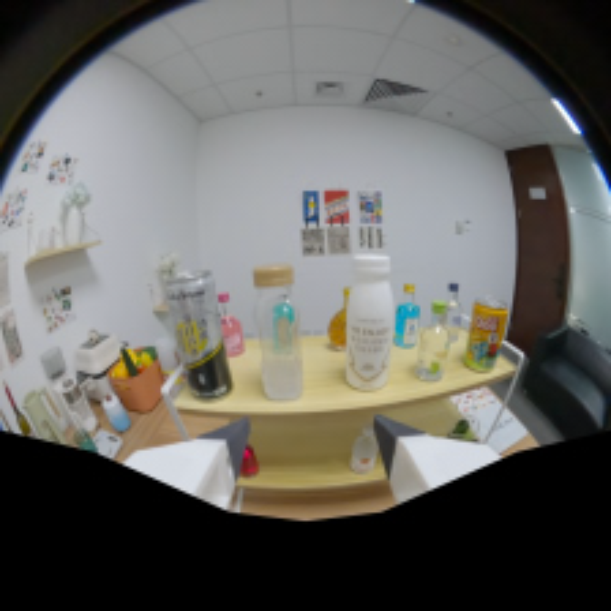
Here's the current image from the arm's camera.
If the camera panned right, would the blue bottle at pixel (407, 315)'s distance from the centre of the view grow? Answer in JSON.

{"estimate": "no"}

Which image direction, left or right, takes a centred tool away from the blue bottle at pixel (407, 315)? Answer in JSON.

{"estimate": "left"}

